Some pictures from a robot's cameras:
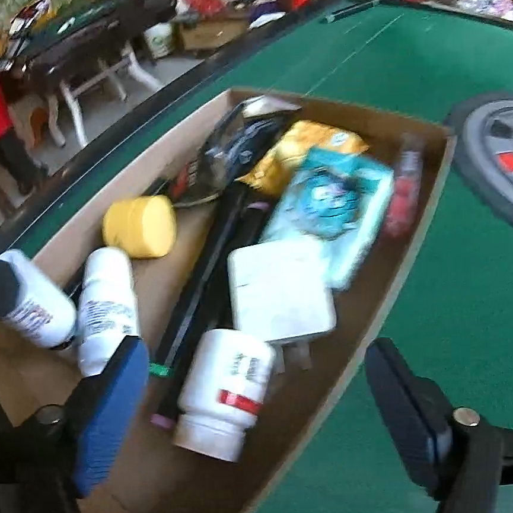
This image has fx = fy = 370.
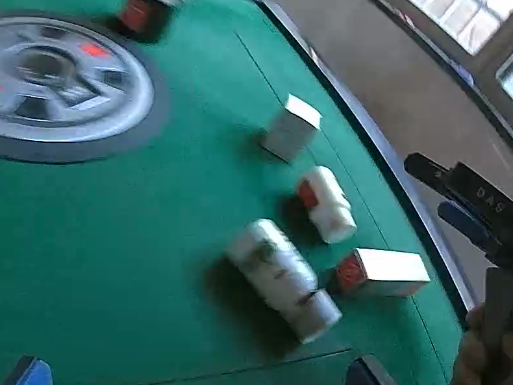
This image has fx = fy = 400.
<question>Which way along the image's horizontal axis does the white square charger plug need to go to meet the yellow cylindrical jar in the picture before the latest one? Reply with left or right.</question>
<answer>Left.</answer>
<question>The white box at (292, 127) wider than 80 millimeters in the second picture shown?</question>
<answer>Nope.</answer>
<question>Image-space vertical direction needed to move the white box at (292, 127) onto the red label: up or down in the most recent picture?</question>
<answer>Down.</answer>
